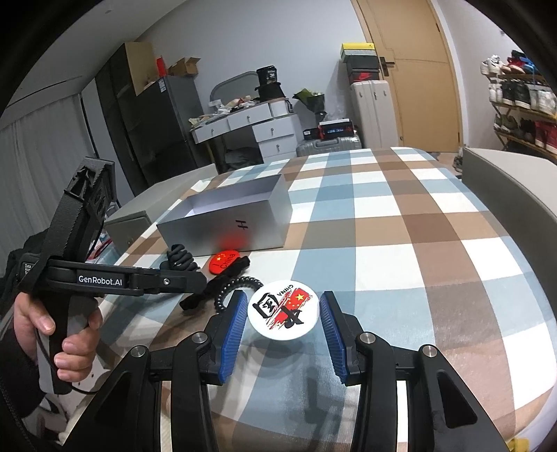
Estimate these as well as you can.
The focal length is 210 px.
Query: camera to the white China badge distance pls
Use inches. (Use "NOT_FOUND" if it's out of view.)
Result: 4.5
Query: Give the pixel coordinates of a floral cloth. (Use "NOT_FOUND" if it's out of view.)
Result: NOT_FOUND
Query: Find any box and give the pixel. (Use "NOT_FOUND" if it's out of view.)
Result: 226,219
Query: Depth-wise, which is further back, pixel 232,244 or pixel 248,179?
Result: pixel 248,179
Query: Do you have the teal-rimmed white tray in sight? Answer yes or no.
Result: no
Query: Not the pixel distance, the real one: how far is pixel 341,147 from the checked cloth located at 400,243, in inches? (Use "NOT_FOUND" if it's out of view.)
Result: 52.6
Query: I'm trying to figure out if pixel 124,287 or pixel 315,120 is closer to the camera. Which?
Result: pixel 124,287
